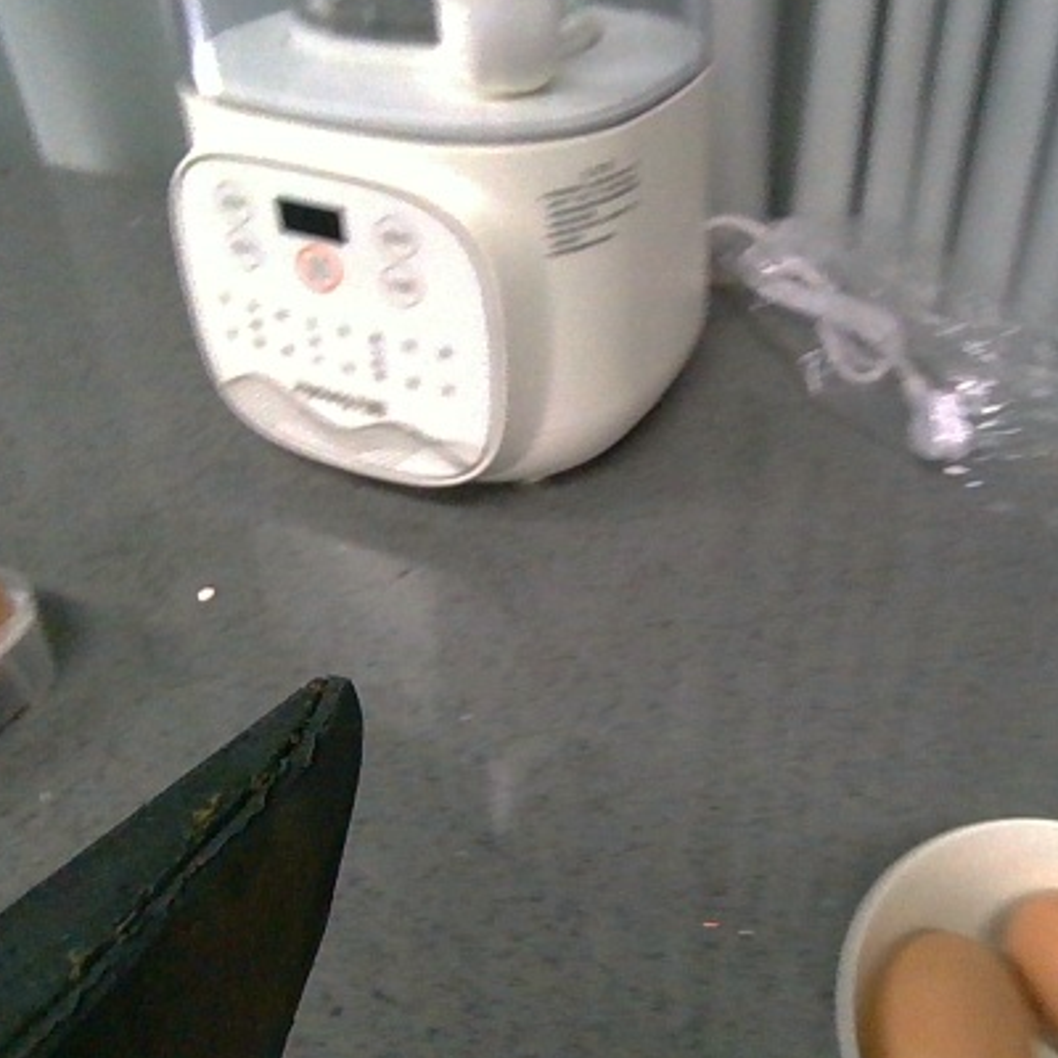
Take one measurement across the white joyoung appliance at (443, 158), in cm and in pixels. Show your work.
True span ≈ 23.2 cm
Opposite edges: (186, 158), (704, 158)
Span in the image = 704 − 186 = 518 px
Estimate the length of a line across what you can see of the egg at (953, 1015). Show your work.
True span ≈ 4.7 cm
Opposite edges: (860, 1015), (1032, 1015)
Span in the image = 1032 − 860 = 172 px
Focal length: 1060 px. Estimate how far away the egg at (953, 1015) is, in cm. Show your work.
Distance = focal length × true span / span in the image = 1060 × 4.7 / 172 = 29.0 cm
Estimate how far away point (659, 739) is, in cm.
41.0
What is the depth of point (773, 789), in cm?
38.9
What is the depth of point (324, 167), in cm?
40.7
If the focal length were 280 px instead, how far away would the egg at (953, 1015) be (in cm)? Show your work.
Distance = focal length × true span / span in the image = 280 × 4.7 / 172 = 7.7 cm
